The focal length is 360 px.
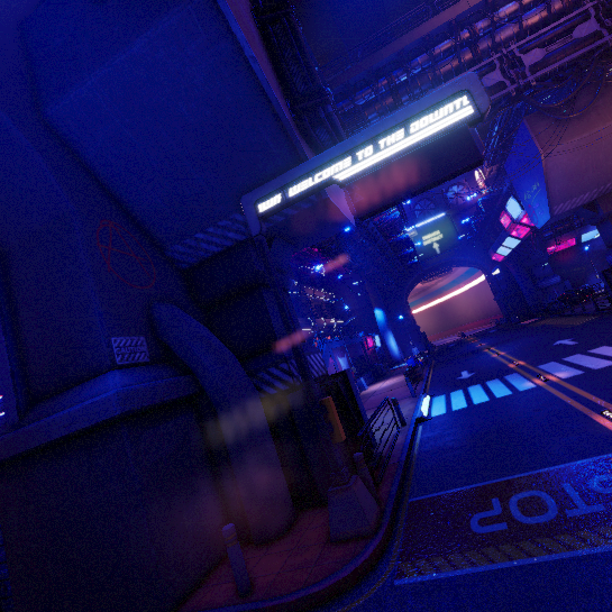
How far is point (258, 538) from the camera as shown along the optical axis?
7.88 meters

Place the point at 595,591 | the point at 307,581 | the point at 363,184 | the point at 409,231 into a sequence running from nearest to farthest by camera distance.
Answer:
the point at 595,591
the point at 307,581
the point at 363,184
the point at 409,231

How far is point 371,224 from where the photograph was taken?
27.8m

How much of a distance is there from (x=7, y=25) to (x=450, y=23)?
68.3 ft

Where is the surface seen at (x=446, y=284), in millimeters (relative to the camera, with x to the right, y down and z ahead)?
(29270, -4592, 73710)

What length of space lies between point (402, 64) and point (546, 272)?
3848 centimetres

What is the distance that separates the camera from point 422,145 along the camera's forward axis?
22.3ft

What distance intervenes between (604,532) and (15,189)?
41.4 feet

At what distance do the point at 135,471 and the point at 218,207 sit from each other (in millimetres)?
6469

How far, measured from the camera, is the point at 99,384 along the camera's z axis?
7.48 metres

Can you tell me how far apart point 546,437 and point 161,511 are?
8.48 m

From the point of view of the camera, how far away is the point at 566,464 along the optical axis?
6778 millimetres

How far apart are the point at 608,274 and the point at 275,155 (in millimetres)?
28059

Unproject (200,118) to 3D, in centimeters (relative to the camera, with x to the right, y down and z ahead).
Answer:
(-246, -441, 836)

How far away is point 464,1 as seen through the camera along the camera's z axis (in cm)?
1898

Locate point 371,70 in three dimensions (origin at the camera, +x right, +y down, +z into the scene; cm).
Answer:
(391, -1410, 2091)

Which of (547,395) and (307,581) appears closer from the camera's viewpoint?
(307,581)

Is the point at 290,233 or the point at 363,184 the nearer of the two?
the point at 363,184

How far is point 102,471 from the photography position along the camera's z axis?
7.05 metres

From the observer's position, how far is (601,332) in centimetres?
1846

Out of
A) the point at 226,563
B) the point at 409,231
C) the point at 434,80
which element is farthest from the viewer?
the point at 409,231

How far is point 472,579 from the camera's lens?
479 cm

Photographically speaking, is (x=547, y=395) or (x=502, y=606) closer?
(x=502, y=606)
